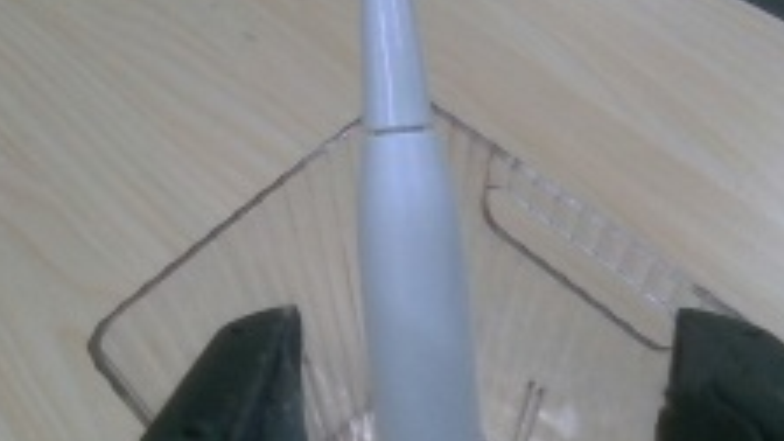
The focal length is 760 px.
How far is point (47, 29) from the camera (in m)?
0.374
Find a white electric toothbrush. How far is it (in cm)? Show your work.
Position in the image: (418, 348)
Opposite edges: (364, 317), (468, 307)
Apparent span = √((468 - 364)² + (317 - 307)²) = 104 px
Real span ≈ 2.3 cm
Distance = focal length · real span / apparent span = 760 · 2.3 / 104 = 16.8 cm
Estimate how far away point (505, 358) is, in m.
0.206
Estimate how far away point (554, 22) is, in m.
0.373
